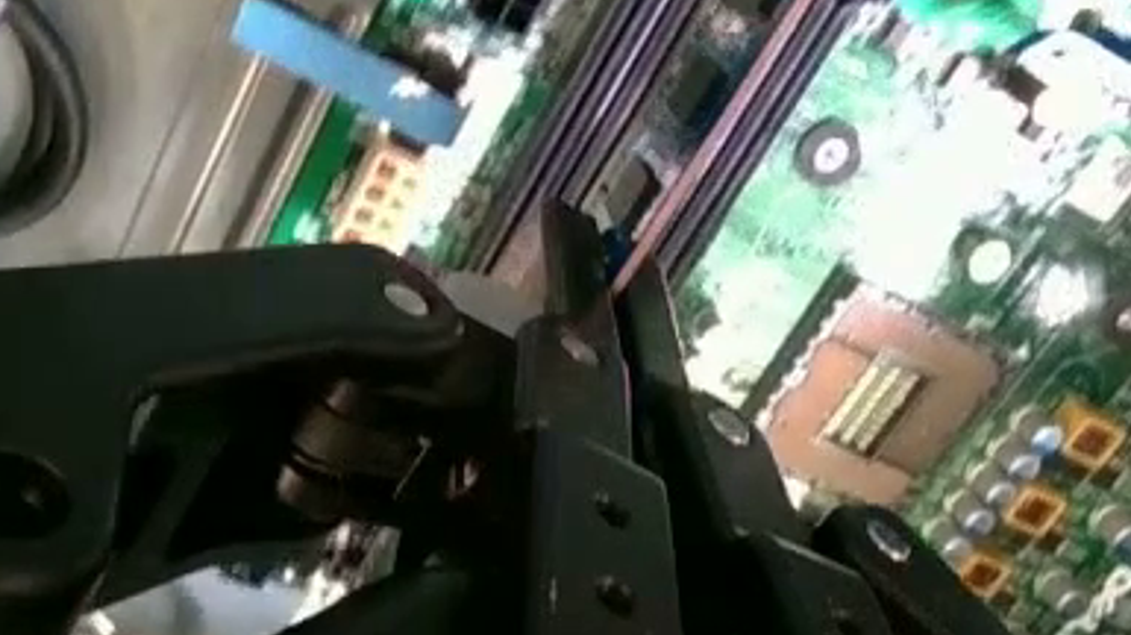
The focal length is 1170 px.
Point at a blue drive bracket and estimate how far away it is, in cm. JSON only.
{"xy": [280, 33], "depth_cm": 16.6}
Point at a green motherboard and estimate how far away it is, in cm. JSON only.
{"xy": [1044, 330], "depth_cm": 22.4}
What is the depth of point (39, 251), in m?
0.208
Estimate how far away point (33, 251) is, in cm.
20.8
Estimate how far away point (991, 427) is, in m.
0.233
